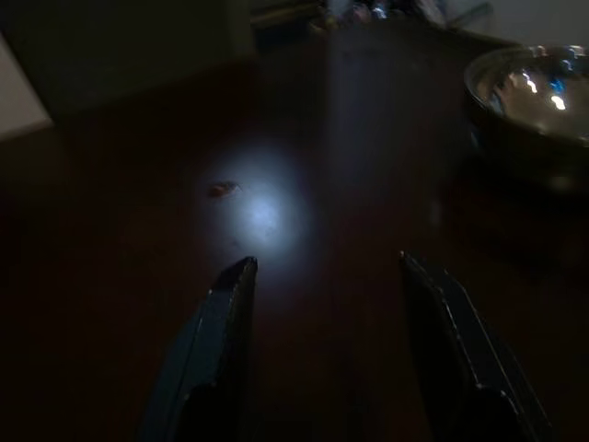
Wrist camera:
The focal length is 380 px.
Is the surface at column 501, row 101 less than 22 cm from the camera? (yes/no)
No.
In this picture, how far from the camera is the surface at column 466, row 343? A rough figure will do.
7 cm.
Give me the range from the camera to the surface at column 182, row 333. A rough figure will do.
8 cm.
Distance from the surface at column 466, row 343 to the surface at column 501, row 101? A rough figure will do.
29 cm.
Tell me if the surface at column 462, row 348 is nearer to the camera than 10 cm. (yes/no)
Yes.
